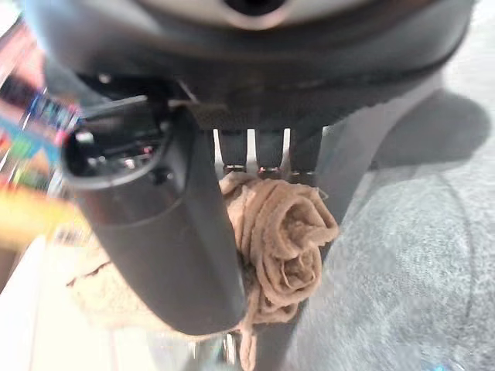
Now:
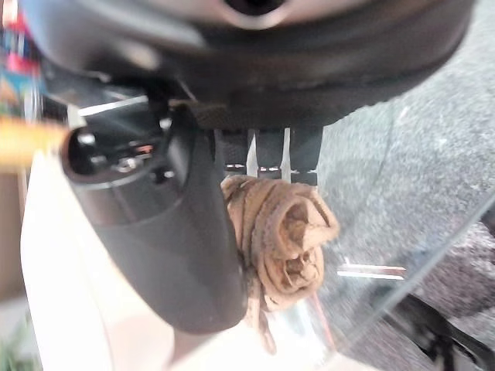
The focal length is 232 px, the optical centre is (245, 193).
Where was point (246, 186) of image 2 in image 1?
moved
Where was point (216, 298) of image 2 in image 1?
moved
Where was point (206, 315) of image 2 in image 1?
moved
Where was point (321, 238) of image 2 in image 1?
moved
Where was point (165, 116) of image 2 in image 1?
on the gripper
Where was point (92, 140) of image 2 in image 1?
on the gripper
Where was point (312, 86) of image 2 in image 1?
on the gripper
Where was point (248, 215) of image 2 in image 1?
moved
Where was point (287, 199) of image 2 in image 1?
moved
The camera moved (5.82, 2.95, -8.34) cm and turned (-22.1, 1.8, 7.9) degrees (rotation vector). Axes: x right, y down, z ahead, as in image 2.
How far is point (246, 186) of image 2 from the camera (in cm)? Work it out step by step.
In image 1: it moved, so can't triangulate
Estimated depth ≈ 11.5 cm
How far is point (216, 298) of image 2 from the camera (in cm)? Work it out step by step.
In image 1: it moved, so can't triangulate
Estimated depth ≈ 9.5 cm
